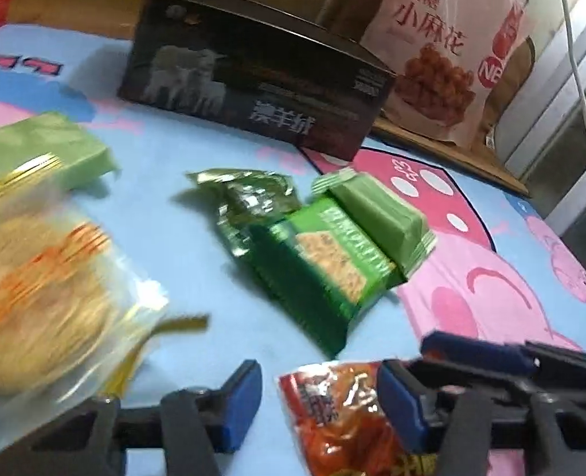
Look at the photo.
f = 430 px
depth reading for the surface at (142, 97) (mm)	281
farthest of the surface at (534, 191) and the dark box located at (254, 75)	surface at (534, 191)
viewer distance to the surface at (15, 267) (mm)	113
depth at the surface at (1, 69) (mm)	248
